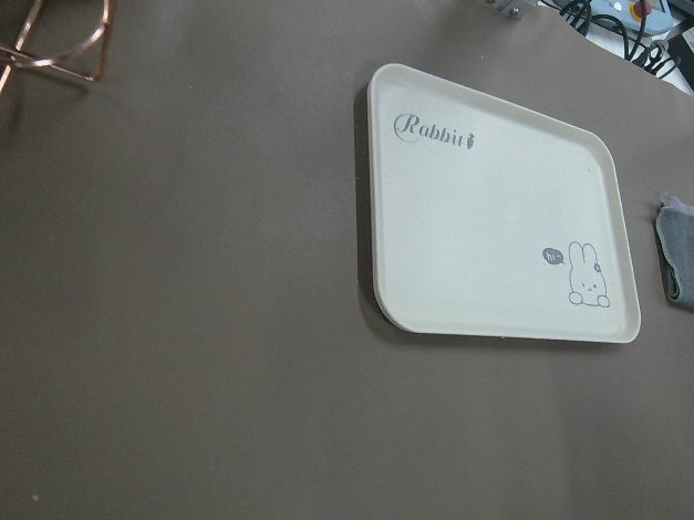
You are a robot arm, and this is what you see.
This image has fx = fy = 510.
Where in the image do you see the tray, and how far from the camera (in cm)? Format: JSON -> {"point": [489, 250], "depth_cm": 44}
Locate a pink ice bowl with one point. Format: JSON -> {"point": null}
